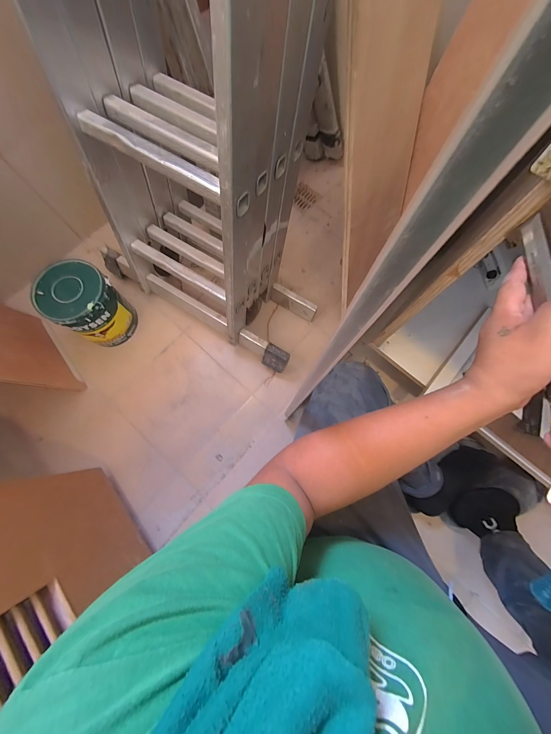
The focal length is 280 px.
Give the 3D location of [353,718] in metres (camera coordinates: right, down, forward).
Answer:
(0.037, 0.168, 0.133)

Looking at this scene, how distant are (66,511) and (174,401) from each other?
1.168 feet

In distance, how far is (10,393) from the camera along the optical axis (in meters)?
0.838

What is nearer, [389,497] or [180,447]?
[389,497]

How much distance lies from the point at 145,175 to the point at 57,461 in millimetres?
783

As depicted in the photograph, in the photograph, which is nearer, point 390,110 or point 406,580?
point 406,580

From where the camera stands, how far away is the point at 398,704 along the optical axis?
169 millimetres

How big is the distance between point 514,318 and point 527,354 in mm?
39

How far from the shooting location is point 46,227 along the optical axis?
113.5 cm

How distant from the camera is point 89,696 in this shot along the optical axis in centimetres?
13.1

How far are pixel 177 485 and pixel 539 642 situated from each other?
2.631 feet

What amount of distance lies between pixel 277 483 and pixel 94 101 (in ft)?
2.277

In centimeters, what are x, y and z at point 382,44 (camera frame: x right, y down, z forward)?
(17.1, -51.6, 44.7)

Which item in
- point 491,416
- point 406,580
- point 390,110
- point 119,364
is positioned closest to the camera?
point 491,416

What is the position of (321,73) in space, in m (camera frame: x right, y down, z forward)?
(0.076, -0.485, 0.460)

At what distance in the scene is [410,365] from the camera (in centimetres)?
68.6

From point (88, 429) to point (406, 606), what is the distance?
86.9 cm

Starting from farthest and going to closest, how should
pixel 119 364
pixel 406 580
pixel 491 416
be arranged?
pixel 119 364
pixel 406 580
pixel 491 416

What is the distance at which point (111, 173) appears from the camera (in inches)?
22.82

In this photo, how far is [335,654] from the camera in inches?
5.70

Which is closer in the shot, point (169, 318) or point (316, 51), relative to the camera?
point (316, 51)

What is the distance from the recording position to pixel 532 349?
0.240 m

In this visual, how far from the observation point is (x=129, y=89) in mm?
523
